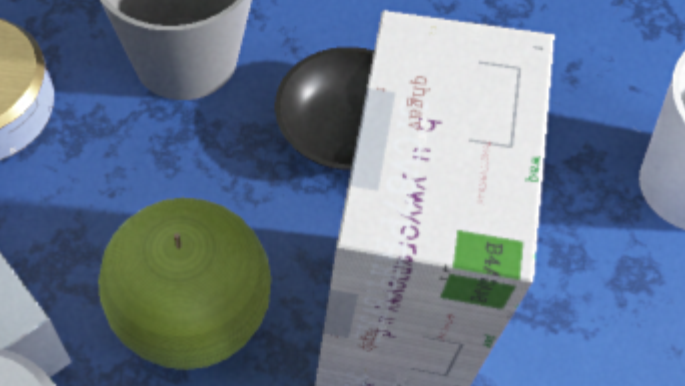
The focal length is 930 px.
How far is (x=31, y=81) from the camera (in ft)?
1.618

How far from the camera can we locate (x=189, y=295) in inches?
15.63

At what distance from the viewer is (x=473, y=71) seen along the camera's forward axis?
0.335m

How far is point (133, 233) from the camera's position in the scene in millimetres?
412

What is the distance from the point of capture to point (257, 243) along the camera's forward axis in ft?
1.410

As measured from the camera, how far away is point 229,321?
0.407m

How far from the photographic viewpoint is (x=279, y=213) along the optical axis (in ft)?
1.649
